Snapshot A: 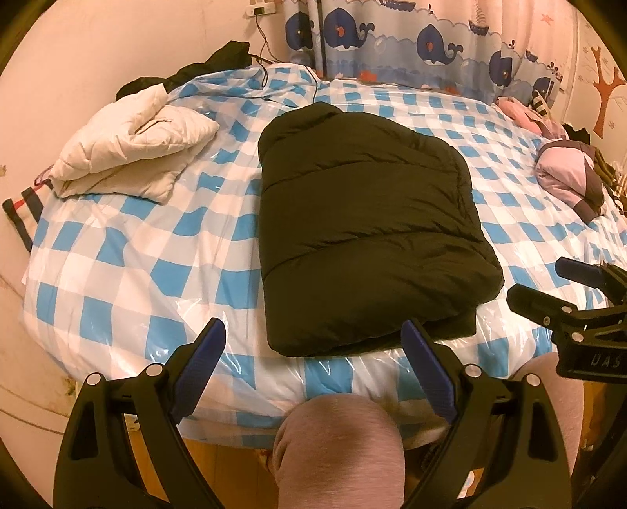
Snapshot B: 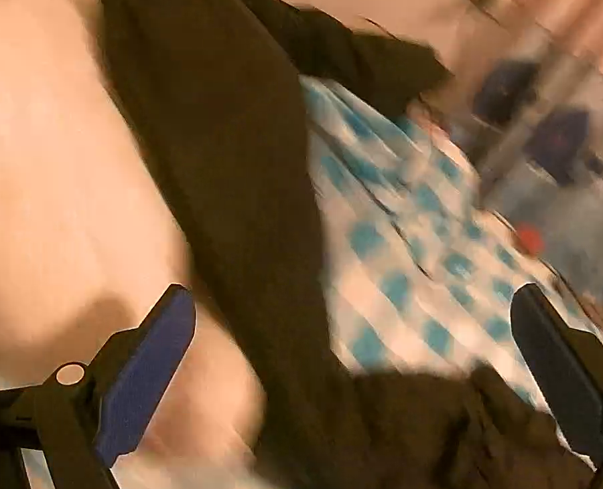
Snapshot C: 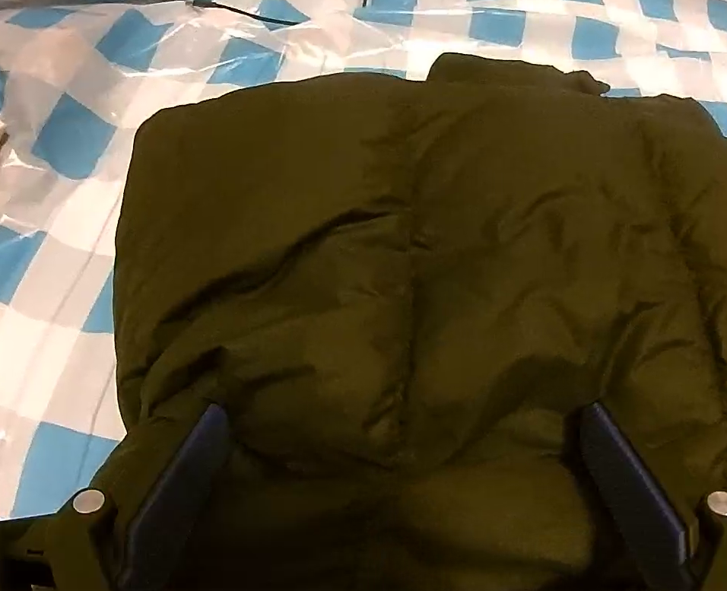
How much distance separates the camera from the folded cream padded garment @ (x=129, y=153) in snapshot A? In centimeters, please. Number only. 26.5
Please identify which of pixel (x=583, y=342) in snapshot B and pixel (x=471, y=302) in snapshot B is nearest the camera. pixel (x=583, y=342) in snapshot B
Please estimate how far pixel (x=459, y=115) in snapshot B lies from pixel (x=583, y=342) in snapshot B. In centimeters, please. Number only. 100.8
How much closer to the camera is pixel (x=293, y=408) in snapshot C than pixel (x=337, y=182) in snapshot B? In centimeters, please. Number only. 39.2
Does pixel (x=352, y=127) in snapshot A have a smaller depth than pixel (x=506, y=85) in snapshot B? yes
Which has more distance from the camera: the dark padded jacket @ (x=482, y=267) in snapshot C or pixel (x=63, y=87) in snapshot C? pixel (x=63, y=87) in snapshot C
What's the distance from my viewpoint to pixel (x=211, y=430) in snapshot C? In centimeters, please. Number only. 10.4
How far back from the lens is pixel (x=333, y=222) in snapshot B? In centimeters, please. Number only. 48.4
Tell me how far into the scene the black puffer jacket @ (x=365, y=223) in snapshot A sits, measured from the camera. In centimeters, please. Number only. 19.7
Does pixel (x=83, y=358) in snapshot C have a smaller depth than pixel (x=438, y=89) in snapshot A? yes
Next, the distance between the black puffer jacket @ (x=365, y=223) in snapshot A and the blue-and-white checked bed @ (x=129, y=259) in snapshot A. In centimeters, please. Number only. 30.2
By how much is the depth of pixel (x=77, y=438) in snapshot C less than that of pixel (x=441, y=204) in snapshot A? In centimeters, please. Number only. 3.2
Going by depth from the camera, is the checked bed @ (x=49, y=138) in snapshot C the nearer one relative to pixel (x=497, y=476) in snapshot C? no
